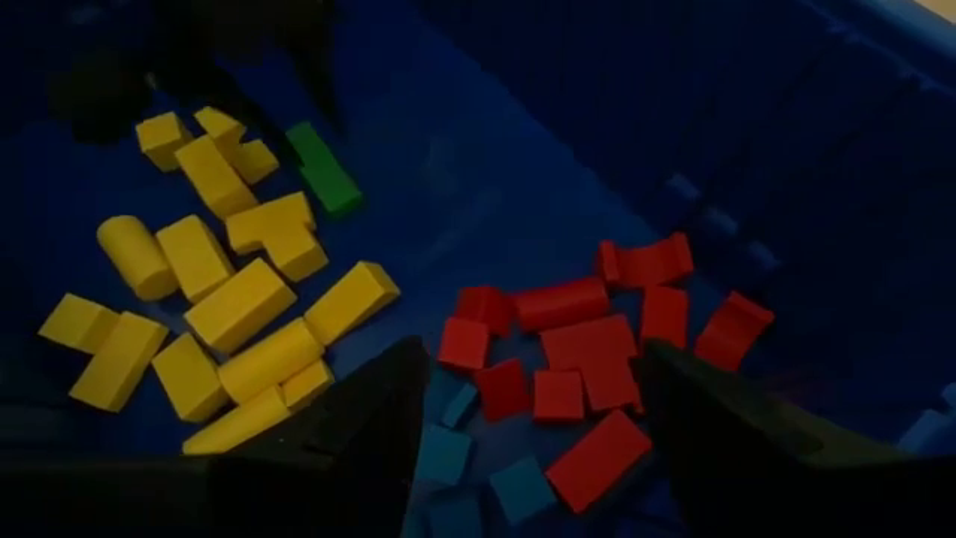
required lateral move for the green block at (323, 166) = Left.
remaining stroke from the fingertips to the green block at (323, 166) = 0.288 meters.
